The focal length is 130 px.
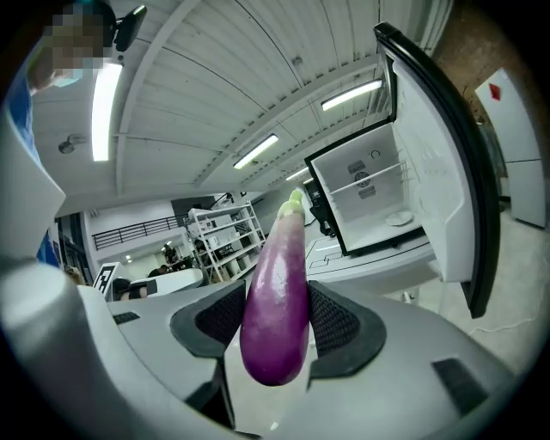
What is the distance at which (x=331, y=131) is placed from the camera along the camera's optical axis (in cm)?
317.9

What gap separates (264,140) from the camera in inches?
91.08

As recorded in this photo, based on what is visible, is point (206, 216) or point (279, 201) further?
point (279, 201)

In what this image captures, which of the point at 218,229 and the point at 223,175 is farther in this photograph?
the point at 223,175

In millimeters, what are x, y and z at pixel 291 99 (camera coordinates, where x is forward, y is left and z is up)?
(1719, -254, 2020)

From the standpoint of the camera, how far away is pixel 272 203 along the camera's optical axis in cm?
607.5

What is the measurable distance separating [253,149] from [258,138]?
483mm

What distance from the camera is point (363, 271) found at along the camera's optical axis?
41.3 centimetres

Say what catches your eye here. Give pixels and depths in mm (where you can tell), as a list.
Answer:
- open white fridge (369,202): 608 mm
- glossy purple eggplant (277,308)

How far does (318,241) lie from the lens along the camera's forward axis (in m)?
0.992

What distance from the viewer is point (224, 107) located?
1.544m

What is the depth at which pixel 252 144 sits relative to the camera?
2825mm

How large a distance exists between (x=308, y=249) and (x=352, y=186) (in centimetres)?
52.0

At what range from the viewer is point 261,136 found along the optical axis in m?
2.636

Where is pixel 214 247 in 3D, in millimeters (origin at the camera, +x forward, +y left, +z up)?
(2781, 1427, -641)

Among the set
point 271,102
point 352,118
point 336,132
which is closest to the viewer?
point 271,102

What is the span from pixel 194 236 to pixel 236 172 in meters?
2.281

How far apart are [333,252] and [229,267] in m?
2.960
